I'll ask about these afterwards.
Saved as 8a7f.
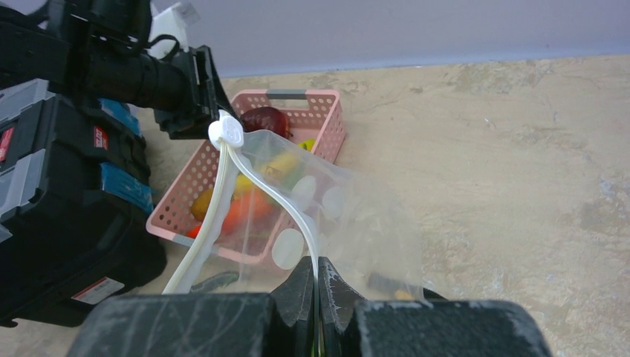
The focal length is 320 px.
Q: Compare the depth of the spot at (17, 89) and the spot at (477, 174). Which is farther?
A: The spot at (17, 89).
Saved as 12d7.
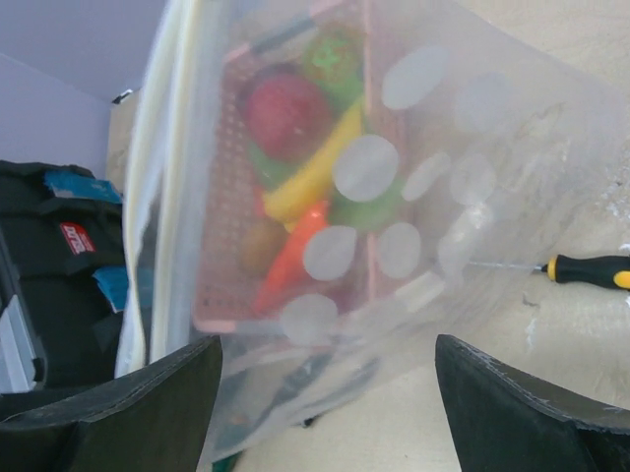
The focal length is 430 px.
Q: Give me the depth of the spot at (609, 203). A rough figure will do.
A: 11 in.
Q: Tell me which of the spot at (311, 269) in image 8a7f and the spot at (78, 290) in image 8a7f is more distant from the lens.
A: The spot at (78, 290) in image 8a7f.
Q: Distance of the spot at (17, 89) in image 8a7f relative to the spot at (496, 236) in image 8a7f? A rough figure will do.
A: 32 in.
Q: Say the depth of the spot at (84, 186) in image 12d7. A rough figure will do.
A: 22 in.
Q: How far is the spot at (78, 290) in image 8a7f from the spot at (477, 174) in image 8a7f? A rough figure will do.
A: 23 in.
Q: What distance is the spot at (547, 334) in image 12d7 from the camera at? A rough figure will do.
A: 12 in.
